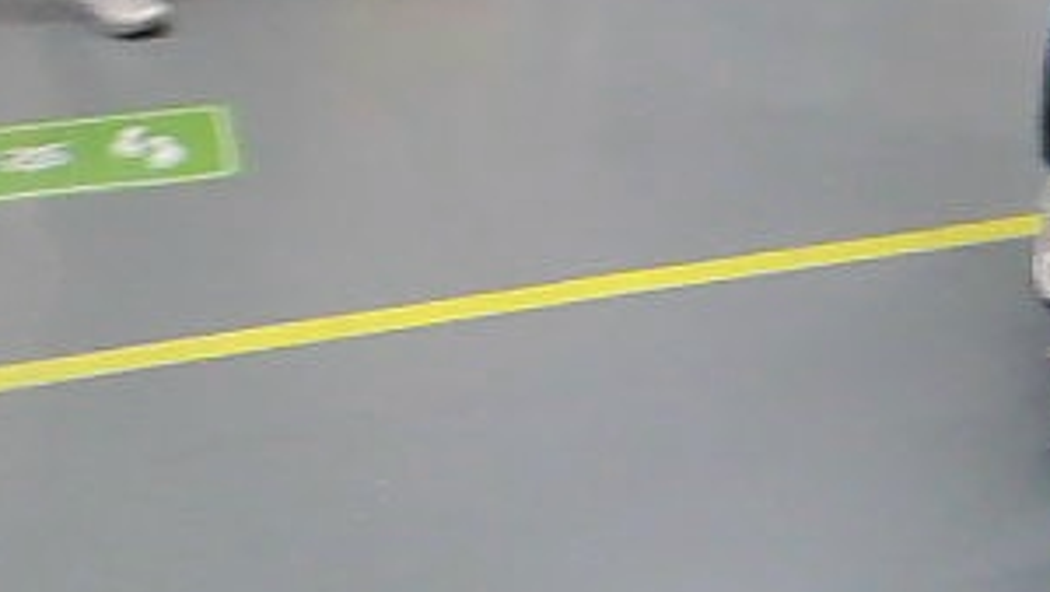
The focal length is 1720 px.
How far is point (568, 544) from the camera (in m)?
1.946
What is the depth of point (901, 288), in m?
2.422
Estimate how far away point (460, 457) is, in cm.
211.8
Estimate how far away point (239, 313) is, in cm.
242.0
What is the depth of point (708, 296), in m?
2.502
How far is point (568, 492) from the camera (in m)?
2.021
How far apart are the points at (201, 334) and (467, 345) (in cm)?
36.9
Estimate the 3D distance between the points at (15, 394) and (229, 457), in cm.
38.6
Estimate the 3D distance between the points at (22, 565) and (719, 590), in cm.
78.9
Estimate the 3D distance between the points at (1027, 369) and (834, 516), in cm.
35.2
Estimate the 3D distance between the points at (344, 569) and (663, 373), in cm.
52.2
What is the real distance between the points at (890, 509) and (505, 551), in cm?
45.9
